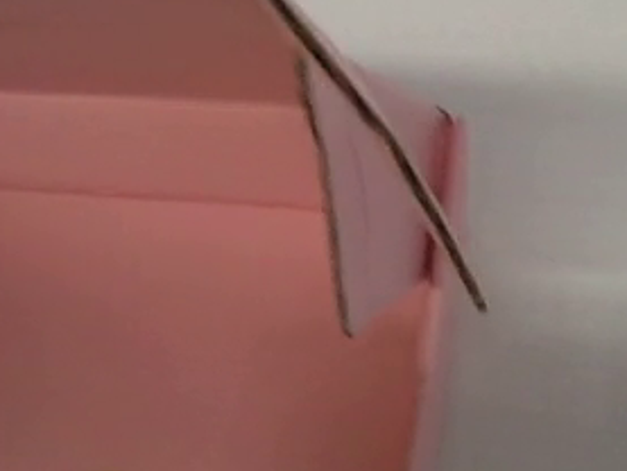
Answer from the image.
the point at [23, 143] distance from lens: 23 centimeters
line length the point at [168, 216] to the point at [569, 78]: 11 centimeters
farther target (the point at [211, 234], the point at [567, 392]): the point at [211, 234]
the point at [501, 125] camera range: 23 centimeters
distance from camera to the point at [569, 78]: 23 centimeters
the point at [449, 340] vs the point at [168, 216] farther: the point at [168, 216]
